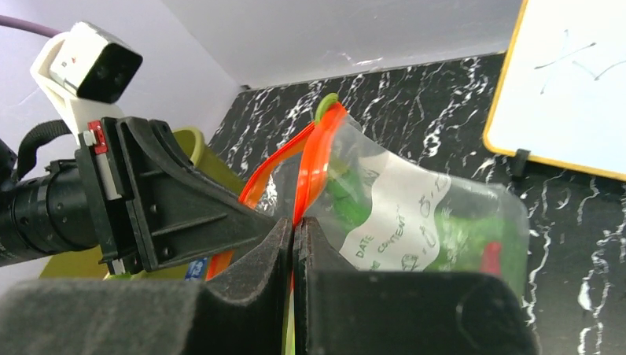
Q1. Which is closest to the camera between pixel (x=607, y=153) and pixel (x=504, y=75)? Return JSON.
A1. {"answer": "pixel (x=607, y=153)"}

Q2. When you look at this photo, can you tell me which of the two, pixel (x=526, y=20) or pixel (x=63, y=103), is positioned farther away from the camera that took it? Return JSON.
A2. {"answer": "pixel (x=526, y=20)"}

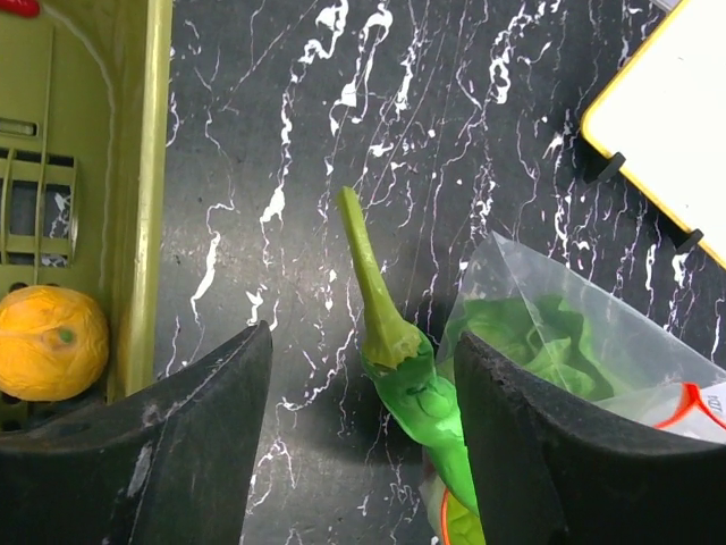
Q3. Which is closest to the camera between pixel (x=505, y=409) and pixel (x=255, y=66)? Return JSON.
A3. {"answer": "pixel (x=505, y=409)"}

Q4. When you look at this photo, can you tell me which of the two, pixel (x=50, y=214) or pixel (x=495, y=134), is positioned farther away from the camera that took it? Return JSON.
A4. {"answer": "pixel (x=495, y=134)"}

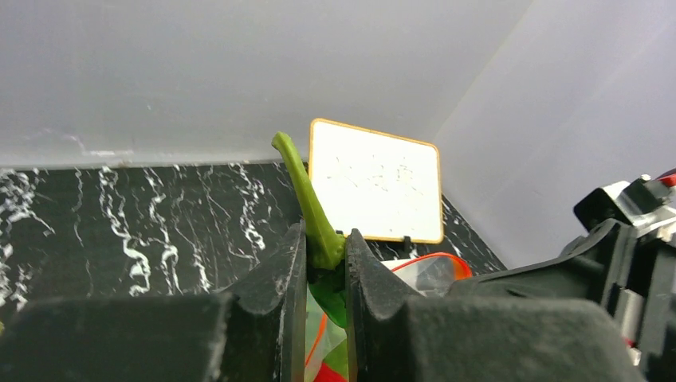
Q5. Which is closest to the camera between pixel (x=343, y=261) and pixel (x=190, y=278)? Return JSON.
A5. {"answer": "pixel (x=343, y=261)"}

Q6. When you look at this photo, can you tell me which of the two, pixel (x=29, y=71) or pixel (x=135, y=189), is positioned farther away from the camera that took it? Return JSON.
A6. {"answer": "pixel (x=135, y=189)"}

